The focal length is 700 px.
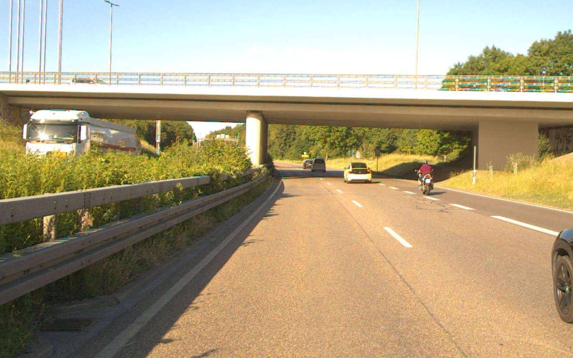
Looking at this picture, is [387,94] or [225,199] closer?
[225,199]

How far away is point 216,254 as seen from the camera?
11788mm

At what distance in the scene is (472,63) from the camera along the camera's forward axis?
257ft

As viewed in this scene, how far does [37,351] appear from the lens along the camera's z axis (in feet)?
18.2

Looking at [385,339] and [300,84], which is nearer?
[385,339]

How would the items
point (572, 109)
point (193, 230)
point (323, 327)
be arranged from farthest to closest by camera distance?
point (572, 109), point (193, 230), point (323, 327)

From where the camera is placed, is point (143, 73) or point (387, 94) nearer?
point (387, 94)

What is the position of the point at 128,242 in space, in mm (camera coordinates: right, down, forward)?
(-1965, 757, 8962)

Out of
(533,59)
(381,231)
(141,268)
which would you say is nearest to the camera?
(141,268)

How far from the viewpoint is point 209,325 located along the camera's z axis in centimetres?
671

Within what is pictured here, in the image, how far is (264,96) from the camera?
182ft

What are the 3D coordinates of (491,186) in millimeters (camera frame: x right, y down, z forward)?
(10949, 385, 37008)

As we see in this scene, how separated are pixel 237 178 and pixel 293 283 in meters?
15.9

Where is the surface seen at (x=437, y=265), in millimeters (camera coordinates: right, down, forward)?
(2256, 1240, 10412)

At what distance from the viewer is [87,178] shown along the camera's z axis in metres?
9.40

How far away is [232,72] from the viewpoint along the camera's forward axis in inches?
2172

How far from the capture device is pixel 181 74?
57.1 m

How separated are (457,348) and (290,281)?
3708mm

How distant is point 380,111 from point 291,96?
6.89 metres

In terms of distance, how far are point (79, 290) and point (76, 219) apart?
34.7 inches

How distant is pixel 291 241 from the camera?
1354cm

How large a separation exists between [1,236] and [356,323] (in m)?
3.24

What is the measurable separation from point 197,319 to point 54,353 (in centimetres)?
156
